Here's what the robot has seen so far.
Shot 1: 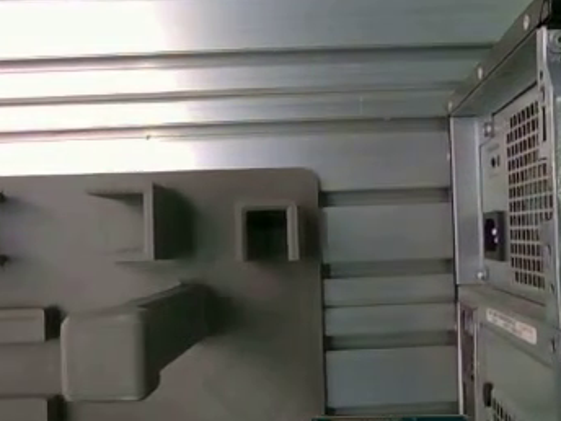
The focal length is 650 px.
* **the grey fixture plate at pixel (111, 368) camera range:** 215 mm
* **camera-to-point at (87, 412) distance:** 358 mm
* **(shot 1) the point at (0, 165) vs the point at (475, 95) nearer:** The point at (475, 95)
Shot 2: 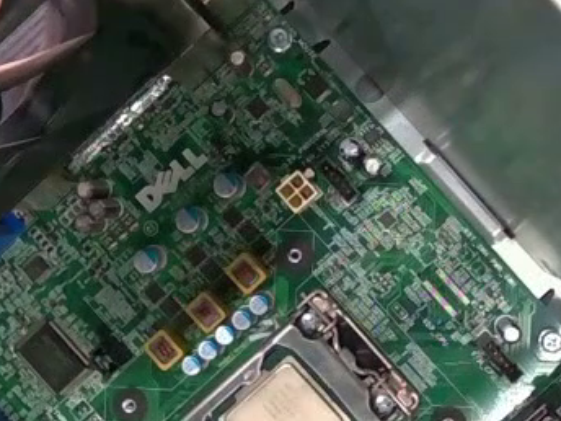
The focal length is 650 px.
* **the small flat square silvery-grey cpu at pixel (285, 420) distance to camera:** 209 mm
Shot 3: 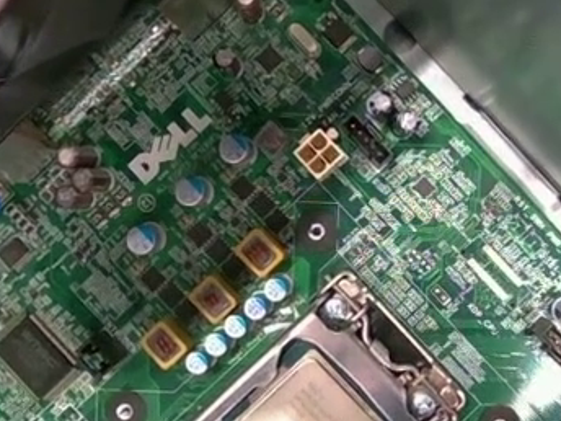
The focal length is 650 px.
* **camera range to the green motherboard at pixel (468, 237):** 176 mm
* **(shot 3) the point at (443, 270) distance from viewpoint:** 177 mm
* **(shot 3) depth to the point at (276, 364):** 178 mm
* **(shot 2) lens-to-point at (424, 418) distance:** 208 mm
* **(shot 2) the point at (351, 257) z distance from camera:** 211 mm
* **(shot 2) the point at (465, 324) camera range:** 206 mm
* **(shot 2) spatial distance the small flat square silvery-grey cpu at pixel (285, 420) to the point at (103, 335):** 67 mm
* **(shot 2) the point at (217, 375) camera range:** 216 mm
